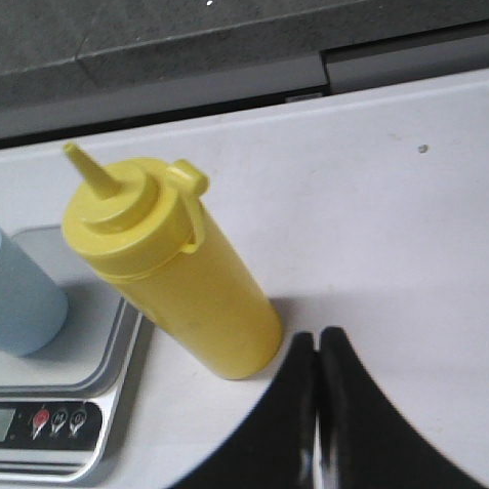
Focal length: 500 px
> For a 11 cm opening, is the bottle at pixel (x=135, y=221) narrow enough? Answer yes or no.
Yes.
